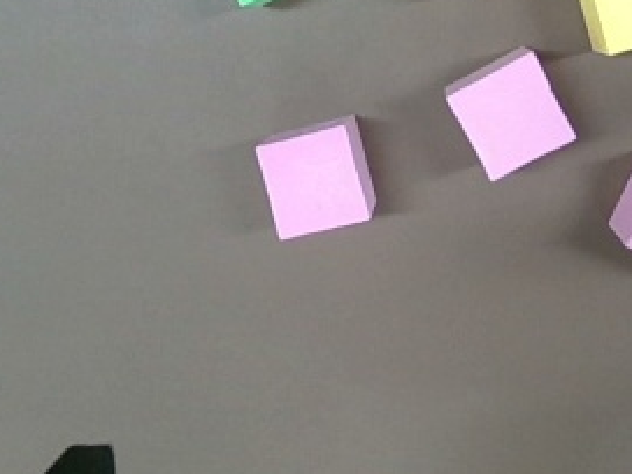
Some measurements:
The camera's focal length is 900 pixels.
Operator: To pass between the pink cube at (319,184) and the pink block at (505,105) without going around either, which side of the pink block at (505,105) should the fingers skim past, right or left?
Robot: left
Operator: Which way would a fan aimed from the pink block at (505,105) at the pink cube at (319,184) push the air, right or left as seen by the camera?
Robot: left
Operator: Scrolling through this picture from its lower end, which of the pink cube at (319,184) or the pink block at (505,105) do you come across first?
Robot: the pink cube
